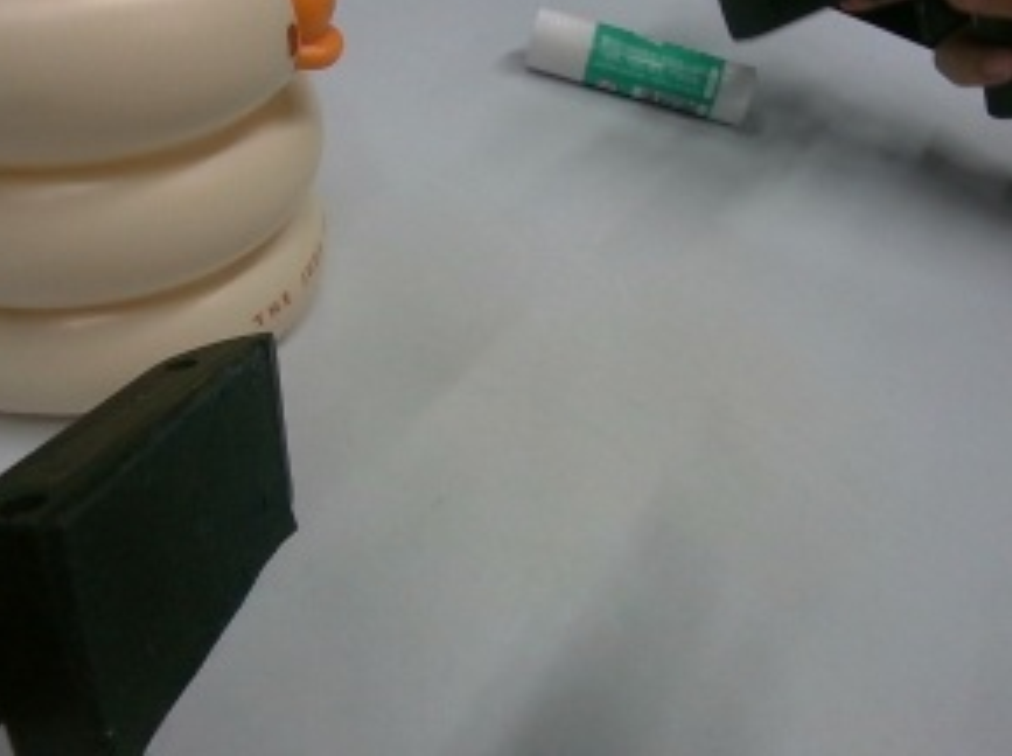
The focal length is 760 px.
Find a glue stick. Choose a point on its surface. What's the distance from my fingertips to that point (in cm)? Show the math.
Where the fingertips would meet: pixel (649, 387), depth ≈ 11.4 cm
Glue stick: pixel (593, 54), depth ≈ 31.7 cm
Forward = object depth - fingertip depth = 31.7 - 11.4 = 20.3 cm
Right of the fingertips ≈ -0.6 cm
Down from the fingertips ≈ -12.6 cm
Straight-line distance = √(forward² + right² + down²) = √(20.3² + (-0.6)² + (-12.6)²) = 23.9 cm
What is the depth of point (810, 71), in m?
0.40
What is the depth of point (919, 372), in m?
0.25
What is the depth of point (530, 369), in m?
0.21
